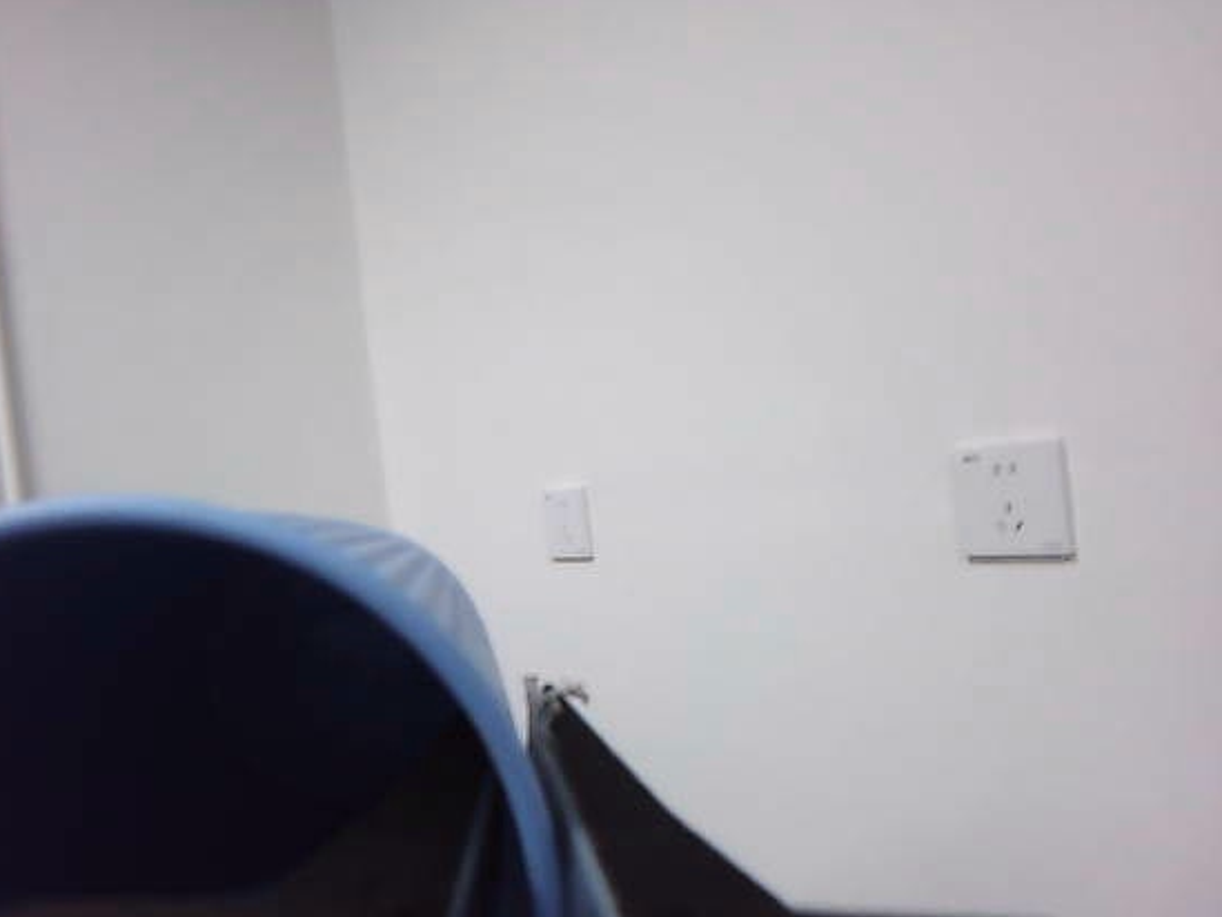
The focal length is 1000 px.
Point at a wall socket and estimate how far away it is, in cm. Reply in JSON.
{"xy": [1011, 486], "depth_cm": 76.0}
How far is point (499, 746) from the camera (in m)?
0.095
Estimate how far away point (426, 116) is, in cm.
122.0
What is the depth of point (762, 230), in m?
0.900
